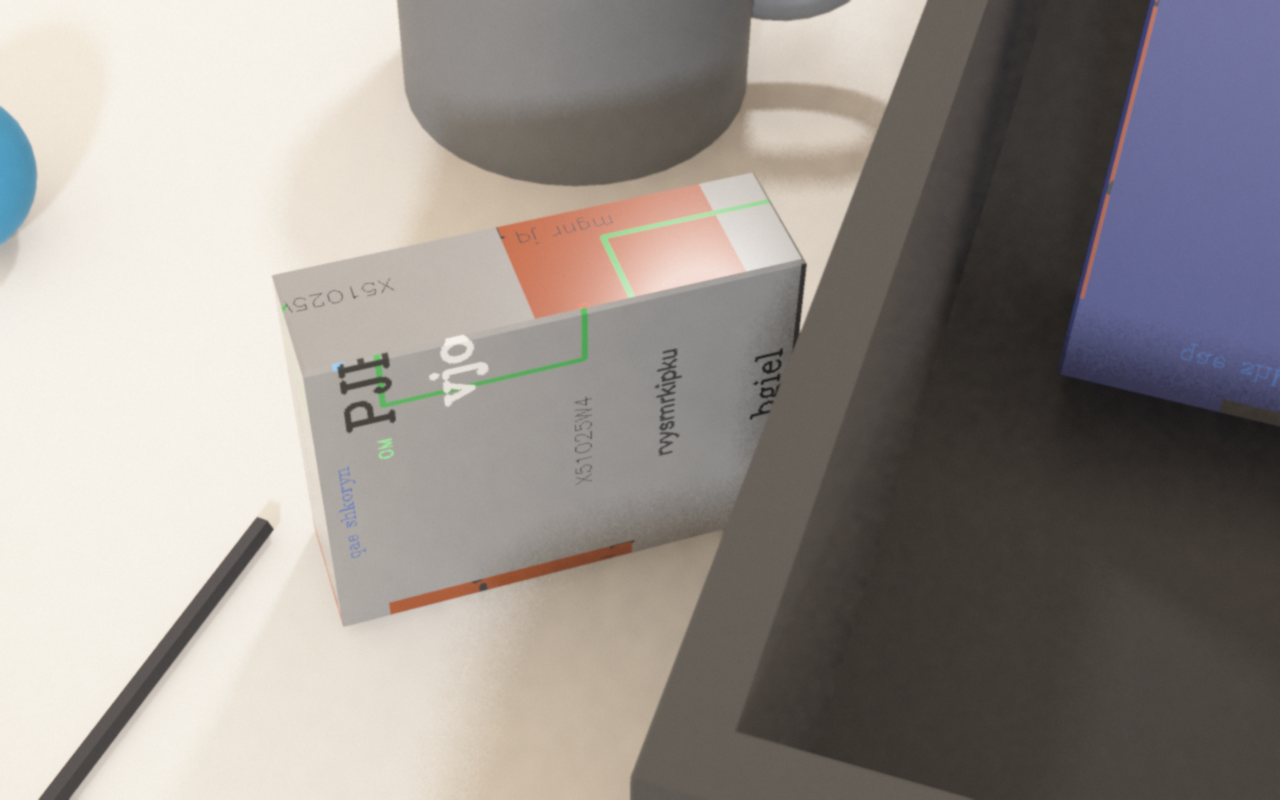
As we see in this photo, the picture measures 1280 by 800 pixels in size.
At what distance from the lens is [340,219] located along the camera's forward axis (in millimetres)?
463

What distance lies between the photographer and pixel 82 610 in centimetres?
38.4

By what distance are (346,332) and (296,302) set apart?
0.01 meters

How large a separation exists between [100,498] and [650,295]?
0.443 feet

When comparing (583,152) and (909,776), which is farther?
(583,152)

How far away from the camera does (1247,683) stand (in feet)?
1.22

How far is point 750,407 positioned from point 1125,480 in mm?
89

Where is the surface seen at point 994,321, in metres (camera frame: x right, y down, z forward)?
(0.080, -0.018, 0.439)

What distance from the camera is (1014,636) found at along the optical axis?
14.95 inches

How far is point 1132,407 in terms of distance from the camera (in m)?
0.42

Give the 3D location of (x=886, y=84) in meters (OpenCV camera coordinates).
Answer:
(0.064, -0.082, 0.502)

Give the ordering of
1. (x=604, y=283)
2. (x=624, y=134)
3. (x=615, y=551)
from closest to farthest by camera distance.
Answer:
(x=604, y=283)
(x=615, y=551)
(x=624, y=134)

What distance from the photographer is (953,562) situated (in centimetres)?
39.2

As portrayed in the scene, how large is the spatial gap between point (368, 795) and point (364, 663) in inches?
1.17

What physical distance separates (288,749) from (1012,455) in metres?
0.16

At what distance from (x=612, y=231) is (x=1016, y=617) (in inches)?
4.42

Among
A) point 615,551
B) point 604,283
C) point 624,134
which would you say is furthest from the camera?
point 624,134

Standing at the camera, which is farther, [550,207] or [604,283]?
[550,207]

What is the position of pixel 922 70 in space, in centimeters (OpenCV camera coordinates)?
(4.6, -5.3, 31.2)

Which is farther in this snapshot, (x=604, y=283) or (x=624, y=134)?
(x=624, y=134)

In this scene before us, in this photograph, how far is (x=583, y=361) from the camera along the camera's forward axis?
34.9 cm

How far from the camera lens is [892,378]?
12.77 inches

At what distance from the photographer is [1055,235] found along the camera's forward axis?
45.9 centimetres
